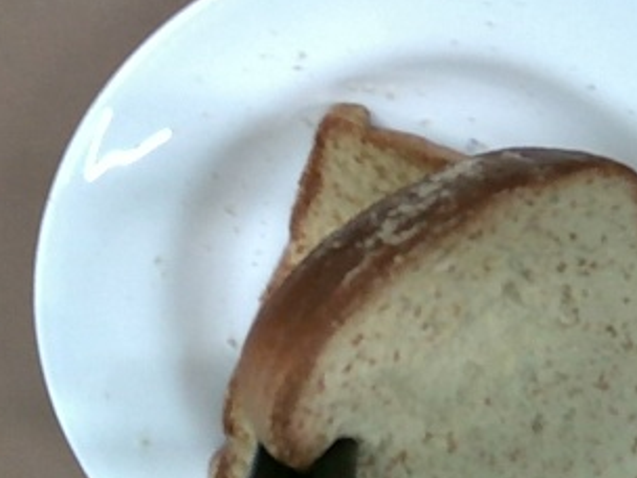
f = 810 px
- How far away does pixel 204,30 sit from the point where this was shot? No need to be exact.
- It's about 0.20 metres away.
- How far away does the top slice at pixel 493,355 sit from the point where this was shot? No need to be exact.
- It's about 0.15 metres away.
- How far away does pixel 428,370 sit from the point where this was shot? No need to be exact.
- It's about 0.15 metres away.
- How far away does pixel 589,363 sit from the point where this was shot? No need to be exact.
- It's about 0.17 metres away.
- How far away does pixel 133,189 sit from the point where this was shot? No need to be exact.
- It's about 0.22 metres away.
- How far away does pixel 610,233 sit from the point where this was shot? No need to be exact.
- It's about 0.16 metres away.
